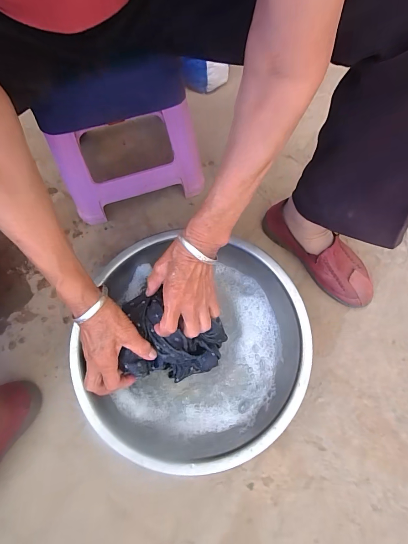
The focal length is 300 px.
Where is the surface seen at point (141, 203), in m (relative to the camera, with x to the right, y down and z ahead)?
(-0.136, -0.149, 0.662)

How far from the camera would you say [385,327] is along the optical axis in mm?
548

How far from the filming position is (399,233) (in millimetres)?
418

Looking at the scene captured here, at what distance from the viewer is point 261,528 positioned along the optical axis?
44.5 centimetres

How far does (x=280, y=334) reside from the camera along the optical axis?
51.6 centimetres

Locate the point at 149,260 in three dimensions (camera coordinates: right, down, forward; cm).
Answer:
(-9.6, -2.0, 53.2)

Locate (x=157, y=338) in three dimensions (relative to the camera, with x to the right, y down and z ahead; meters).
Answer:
(-0.063, 0.090, 0.410)

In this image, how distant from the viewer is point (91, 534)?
1.475 feet

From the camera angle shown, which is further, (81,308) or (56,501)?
(56,501)

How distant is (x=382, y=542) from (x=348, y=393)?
0.656ft

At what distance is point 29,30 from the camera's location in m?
0.335

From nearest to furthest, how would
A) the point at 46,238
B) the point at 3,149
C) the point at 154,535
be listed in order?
the point at 3,149
the point at 46,238
the point at 154,535

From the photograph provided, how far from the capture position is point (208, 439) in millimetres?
455

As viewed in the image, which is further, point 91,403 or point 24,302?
point 24,302

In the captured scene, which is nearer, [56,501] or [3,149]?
[3,149]

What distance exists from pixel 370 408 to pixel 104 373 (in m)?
0.427

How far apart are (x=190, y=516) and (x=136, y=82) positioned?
63.7cm

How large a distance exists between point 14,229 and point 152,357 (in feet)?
0.744

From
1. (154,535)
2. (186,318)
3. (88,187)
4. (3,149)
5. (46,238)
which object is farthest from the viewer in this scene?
(88,187)

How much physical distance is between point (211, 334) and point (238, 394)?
12.5cm

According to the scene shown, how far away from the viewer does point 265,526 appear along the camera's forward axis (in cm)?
44.6

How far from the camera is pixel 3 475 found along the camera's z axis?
47.5cm
